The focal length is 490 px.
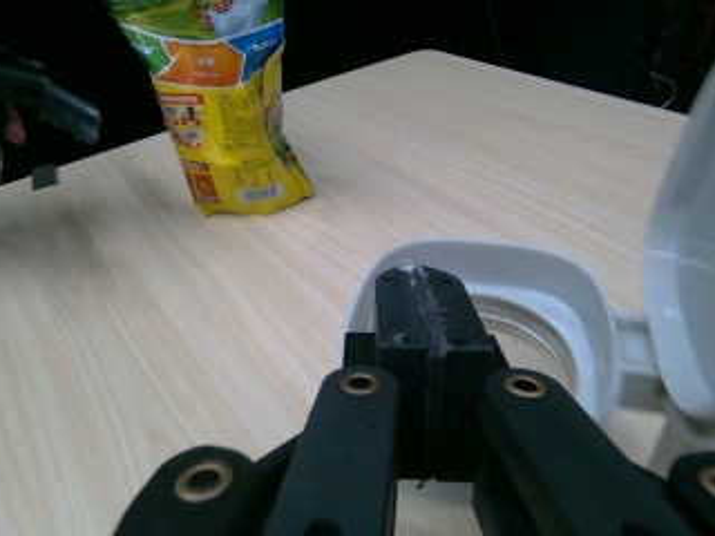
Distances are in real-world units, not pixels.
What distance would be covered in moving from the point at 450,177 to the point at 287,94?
0.907ft

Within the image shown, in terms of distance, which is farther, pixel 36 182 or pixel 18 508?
pixel 36 182

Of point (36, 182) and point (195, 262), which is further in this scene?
point (36, 182)

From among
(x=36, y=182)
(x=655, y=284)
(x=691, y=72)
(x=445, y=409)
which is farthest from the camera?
(x=691, y=72)

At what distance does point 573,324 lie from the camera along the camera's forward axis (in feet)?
0.470

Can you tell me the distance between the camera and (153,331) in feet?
0.959

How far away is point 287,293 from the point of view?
30.8 cm

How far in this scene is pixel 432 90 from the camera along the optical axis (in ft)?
1.843

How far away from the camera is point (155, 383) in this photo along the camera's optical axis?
0.261m

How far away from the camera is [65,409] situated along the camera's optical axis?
25.3 centimetres

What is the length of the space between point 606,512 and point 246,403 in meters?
0.219

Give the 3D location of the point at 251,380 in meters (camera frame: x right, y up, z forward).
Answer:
(-0.056, -0.060, 0.257)

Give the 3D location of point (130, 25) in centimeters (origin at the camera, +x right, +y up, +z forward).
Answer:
(-14.8, 15.9, 31.8)

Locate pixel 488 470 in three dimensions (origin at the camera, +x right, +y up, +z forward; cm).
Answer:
(2.0, -3.1, 7.3)

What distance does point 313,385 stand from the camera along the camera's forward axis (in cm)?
25.1

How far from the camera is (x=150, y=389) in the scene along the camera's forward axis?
0.846ft

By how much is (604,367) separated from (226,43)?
0.943 ft

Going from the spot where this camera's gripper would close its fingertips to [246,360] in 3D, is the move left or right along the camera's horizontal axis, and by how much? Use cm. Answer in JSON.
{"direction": "left", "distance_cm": 7.1}

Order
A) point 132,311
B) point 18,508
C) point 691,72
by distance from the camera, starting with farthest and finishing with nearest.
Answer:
1. point 691,72
2. point 132,311
3. point 18,508

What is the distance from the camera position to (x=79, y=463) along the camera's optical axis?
228 millimetres

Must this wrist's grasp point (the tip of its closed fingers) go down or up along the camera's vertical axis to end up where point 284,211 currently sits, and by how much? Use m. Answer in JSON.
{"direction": "up", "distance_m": 0.051}

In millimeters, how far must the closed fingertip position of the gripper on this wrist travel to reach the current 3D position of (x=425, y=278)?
9

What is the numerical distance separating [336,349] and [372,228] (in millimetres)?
116

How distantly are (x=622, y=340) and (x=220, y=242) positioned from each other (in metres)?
0.288

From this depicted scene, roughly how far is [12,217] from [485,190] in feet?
1.299

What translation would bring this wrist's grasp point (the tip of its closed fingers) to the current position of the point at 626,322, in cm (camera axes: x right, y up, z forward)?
(6.4, -0.9, 2.1)

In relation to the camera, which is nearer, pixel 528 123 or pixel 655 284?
pixel 655 284
